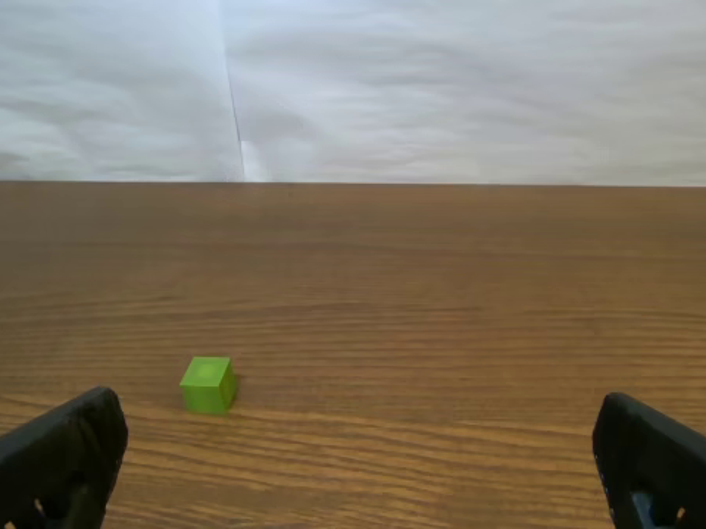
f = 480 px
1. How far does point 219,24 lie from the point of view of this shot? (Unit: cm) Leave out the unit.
55.6
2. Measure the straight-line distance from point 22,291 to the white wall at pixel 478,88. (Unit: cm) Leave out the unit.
52.4
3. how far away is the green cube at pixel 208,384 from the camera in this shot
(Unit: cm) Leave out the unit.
31.0
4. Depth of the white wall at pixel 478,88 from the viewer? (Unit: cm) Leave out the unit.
56.1
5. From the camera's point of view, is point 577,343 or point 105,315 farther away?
point 105,315
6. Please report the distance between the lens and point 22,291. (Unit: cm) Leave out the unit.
45.4
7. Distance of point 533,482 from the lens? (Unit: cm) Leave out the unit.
26.5
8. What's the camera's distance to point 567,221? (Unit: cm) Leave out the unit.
52.9
